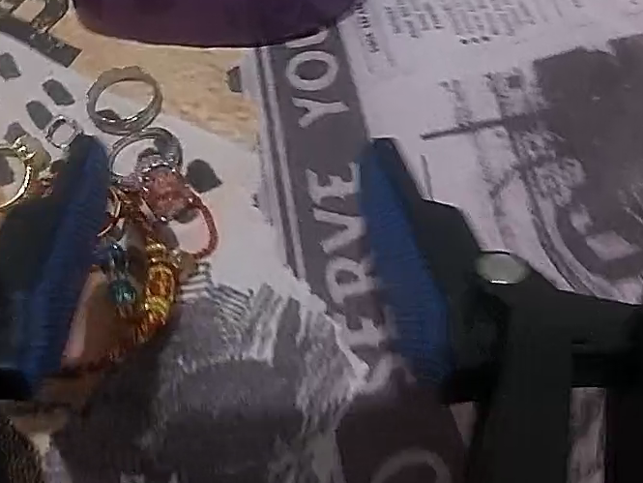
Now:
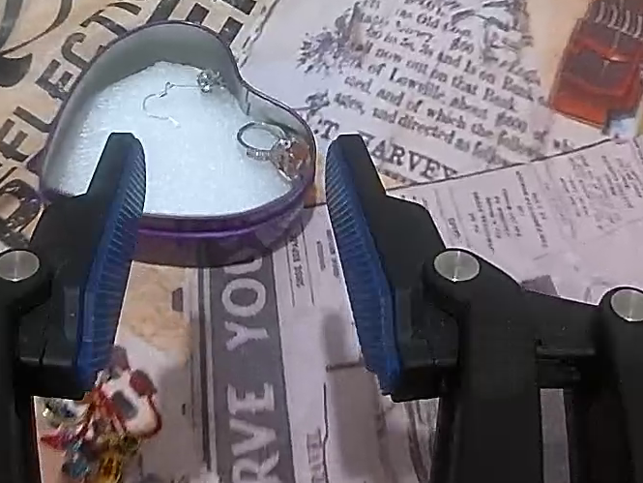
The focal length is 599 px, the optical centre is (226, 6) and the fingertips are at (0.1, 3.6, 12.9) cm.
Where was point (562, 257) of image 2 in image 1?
out of view
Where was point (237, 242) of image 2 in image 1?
[297, 12]
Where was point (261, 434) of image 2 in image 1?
[355, 224]
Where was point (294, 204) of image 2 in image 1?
out of view
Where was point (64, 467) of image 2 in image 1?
[105, 291]
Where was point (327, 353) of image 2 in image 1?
[419, 120]
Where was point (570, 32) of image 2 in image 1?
out of view
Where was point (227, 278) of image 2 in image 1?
[290, 52]
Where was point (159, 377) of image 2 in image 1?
[221, 166]
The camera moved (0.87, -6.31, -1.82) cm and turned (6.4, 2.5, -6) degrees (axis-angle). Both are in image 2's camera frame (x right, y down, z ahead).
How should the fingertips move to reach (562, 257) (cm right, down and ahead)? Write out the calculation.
In image 1: out of view, so can't triangulate
Estimated depth ≈ 19.9 cm
Right of the camera ≈ 13.6 cm
Down from the camera ≈ 10.2 cm
Offset = (right, down, depth) - fingertips = (13.6, 10.2, 19.9) - (0.1, 3.6, 12.9) = (13.5, 6.6, 7.0) cm
Would closing now pinch that exact spot? no
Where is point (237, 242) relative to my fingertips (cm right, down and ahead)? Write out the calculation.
In image 1: (297, 12)
Lens distortion: too large to triangulate
Estimated depth ≈ 20.2 cm
Right of the camera ≈ 0.4 cm
Down from the camera ≈ 8.4 cm
Offset = (right, down, depth) - fingertips = (0.4, 8.4, 20.2) - (0.1, 3.6, 12.9) = (0.3, 4.8, 7.3) cm
Would closing now pinch that exact spot? no
